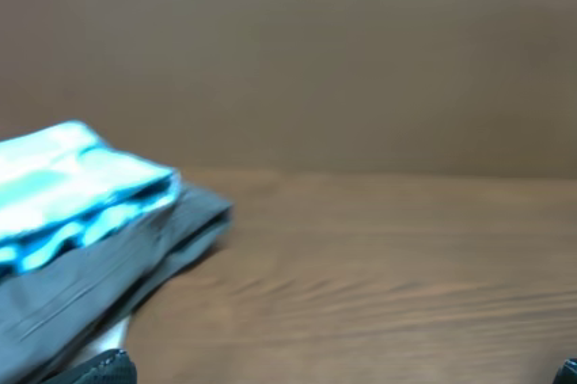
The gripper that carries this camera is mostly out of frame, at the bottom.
Comparing distances from the fingertips to the cloth at (12, 333) and to the light blue garment at (18, 198), the shorter one belongs to the cloth.
